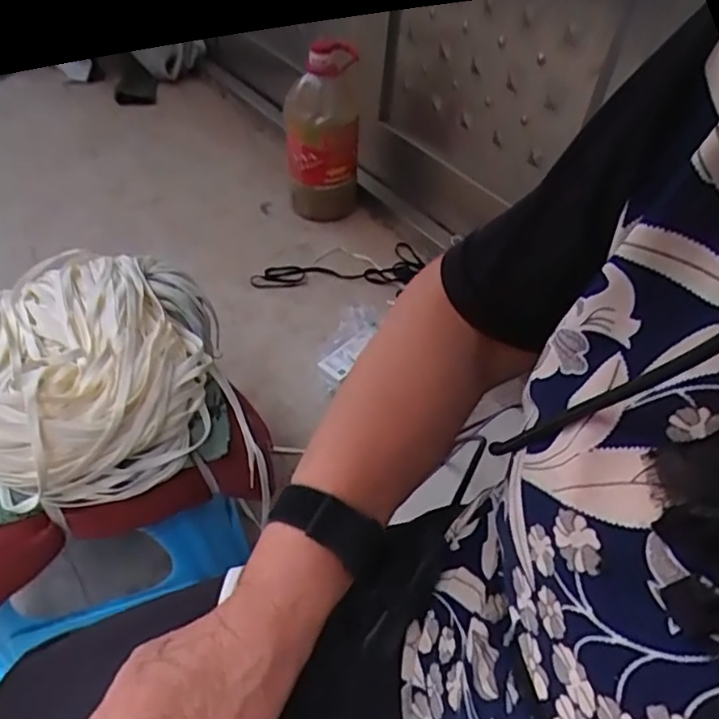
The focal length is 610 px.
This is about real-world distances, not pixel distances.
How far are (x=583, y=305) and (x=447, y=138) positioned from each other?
113.1cm

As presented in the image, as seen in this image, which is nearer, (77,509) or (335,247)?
(77,509)

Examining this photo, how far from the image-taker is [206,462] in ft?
1.877

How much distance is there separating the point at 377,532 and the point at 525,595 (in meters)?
0.091

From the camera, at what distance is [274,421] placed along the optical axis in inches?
39.47

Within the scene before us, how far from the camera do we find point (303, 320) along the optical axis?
1.146 meters

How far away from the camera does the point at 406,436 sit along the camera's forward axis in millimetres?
331

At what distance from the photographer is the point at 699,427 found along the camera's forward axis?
213 millimetres

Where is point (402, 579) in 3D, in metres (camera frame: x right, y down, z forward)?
(0.023, 0.118, 0.326)

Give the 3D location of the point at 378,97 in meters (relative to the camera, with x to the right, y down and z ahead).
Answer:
(0.044, -0.601, 1.390)

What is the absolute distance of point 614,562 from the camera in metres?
0.217

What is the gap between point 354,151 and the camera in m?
1.474

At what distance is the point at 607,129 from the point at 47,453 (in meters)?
0.444

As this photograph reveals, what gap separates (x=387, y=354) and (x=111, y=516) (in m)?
0.339

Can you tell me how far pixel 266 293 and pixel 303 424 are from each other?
376mm

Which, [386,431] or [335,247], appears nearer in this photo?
[386,431]

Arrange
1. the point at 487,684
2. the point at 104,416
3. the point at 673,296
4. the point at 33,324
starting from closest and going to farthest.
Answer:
the point at 673,296, the point at 487,684, the point at 104,416, the point at 33,324

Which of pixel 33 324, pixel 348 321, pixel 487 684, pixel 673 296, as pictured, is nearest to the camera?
pixel 673 296

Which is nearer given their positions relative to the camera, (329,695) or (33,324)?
(329,695)

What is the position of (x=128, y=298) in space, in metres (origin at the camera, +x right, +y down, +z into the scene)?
(-0.233, -0.062, 0.610)

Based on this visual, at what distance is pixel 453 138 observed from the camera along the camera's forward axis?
1.275 meters

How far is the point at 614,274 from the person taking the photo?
24.0cm

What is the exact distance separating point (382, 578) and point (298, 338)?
817 millimetres
